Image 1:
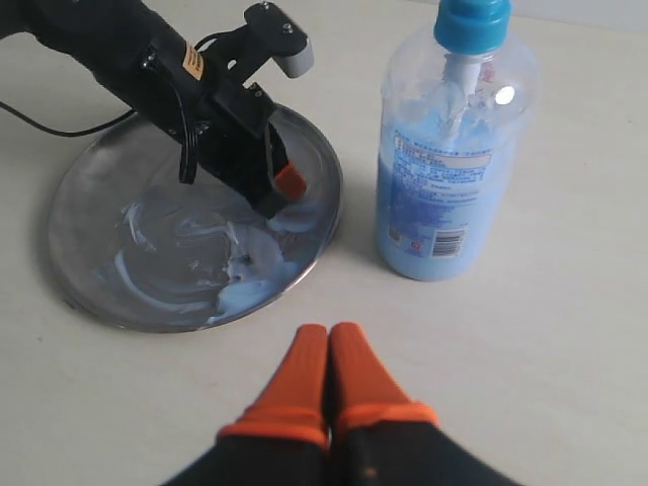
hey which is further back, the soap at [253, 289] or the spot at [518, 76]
The soap at [253, 289].
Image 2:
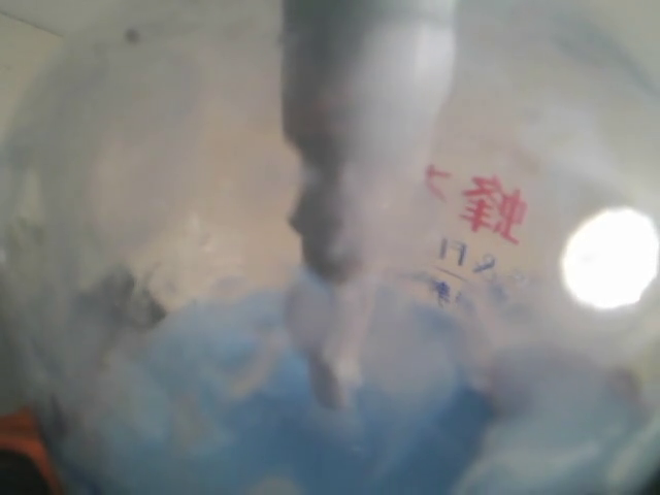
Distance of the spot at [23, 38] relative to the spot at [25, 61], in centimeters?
Approx. 4.7 cm.
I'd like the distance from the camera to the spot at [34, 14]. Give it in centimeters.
Approx. 46.6 cm.
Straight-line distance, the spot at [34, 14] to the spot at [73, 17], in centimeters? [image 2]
Approx. 4.4 cm.
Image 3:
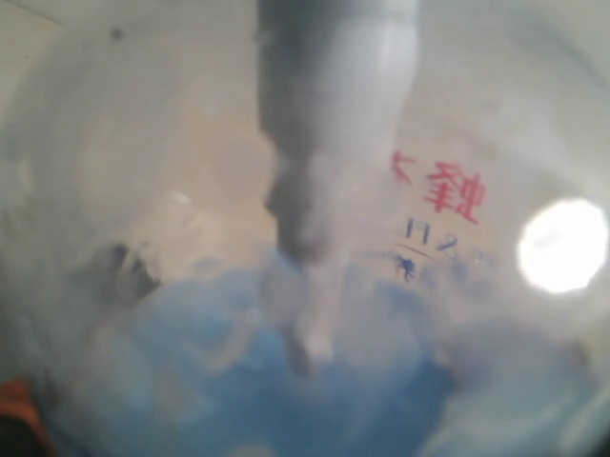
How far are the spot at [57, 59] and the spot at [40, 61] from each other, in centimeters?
Approx. 1.5 cm.
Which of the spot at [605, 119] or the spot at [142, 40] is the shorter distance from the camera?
The spot at [605, 119].
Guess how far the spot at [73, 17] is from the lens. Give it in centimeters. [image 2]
Approx. 45.5 cm.
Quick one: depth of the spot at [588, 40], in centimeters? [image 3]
Approx. 33.4 cm.
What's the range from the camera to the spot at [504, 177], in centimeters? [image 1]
Approx. 31.4 cm.
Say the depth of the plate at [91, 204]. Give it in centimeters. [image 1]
Approx. 46.6 cm.
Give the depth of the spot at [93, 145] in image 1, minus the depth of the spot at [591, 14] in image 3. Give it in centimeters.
17.2 cm.
